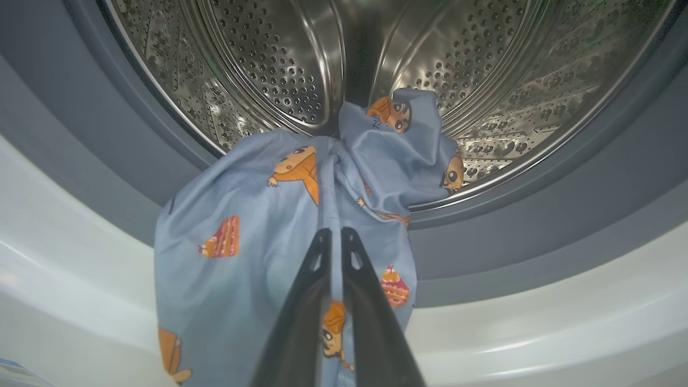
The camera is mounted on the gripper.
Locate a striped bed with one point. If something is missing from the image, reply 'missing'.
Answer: missing
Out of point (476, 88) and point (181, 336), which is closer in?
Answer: point (181, 336)
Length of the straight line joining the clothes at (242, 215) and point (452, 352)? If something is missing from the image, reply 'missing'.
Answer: 0.180 metres
